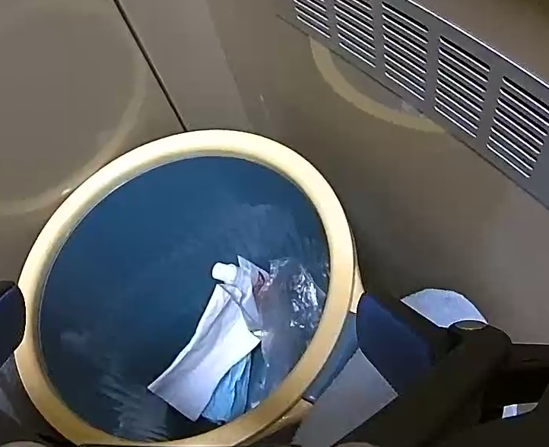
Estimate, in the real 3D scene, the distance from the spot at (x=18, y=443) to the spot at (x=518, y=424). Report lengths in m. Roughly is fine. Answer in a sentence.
A straight line from the spot at (x=18, y=443) to the spot at (x=518, y=424) would be 0.06 m long.
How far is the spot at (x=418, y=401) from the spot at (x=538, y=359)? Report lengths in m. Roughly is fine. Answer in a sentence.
The distance separating the spot at (x=418, y=401) and the spot at (x=538, y=359) is roughly 0.03 m.
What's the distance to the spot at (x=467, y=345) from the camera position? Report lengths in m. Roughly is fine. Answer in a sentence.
From the lens, the spot at (x=467, y=345) is about 0.09 m away.
